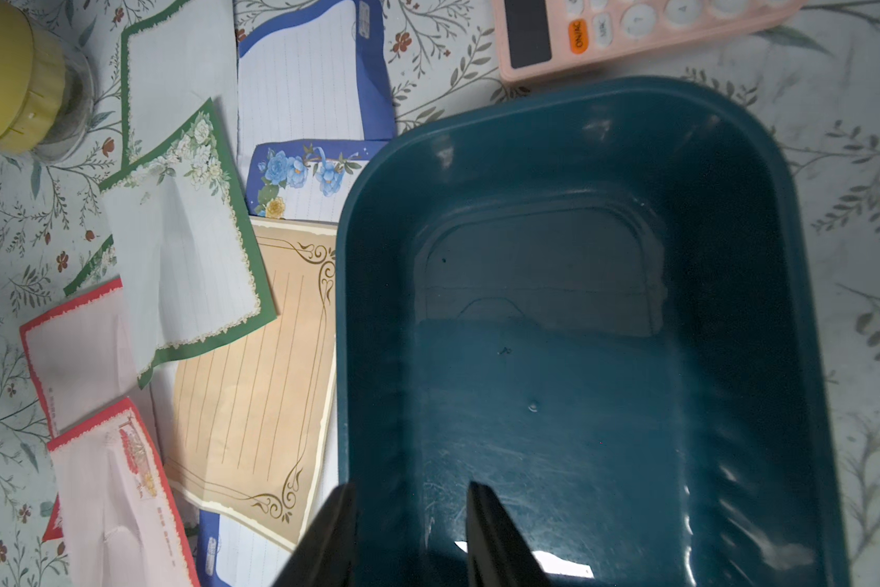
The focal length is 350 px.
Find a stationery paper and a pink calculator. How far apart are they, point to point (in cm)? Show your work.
Stationery paper: at (175, 206), depth ≈ 27.2 cm
Pink calculator: at (558, 34), depth ≈ 18.6 cm
Offset in the image plane ≈ 27.0 cm
Depth offset = 27.2 − 18.6 = 8.6 cm
Straight-line distance = √(offset in the image plane² + depth offset²) = √(27.0² + 8.6²) = 28.3 cm
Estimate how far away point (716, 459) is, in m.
0.154
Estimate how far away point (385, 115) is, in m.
0.219
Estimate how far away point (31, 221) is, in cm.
33.2
